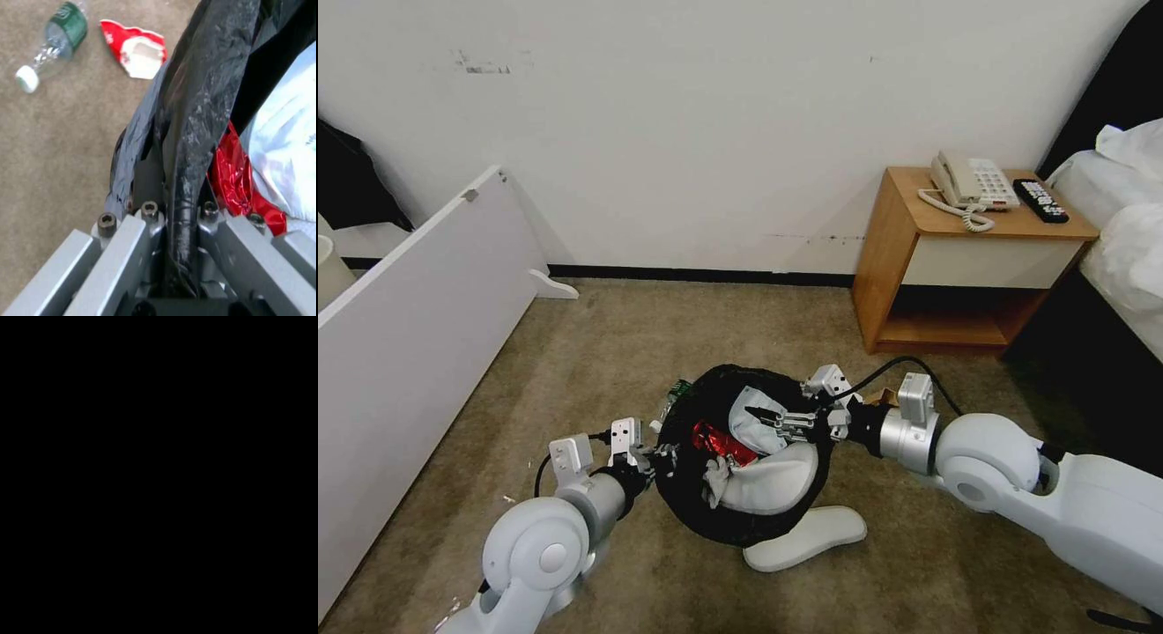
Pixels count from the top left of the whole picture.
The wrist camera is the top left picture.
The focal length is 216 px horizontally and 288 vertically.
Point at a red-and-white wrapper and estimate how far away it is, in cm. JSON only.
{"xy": [135, 47], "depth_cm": 47.8}
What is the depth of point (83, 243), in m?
0.078
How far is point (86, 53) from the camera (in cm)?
46.6
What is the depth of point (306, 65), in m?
0.182
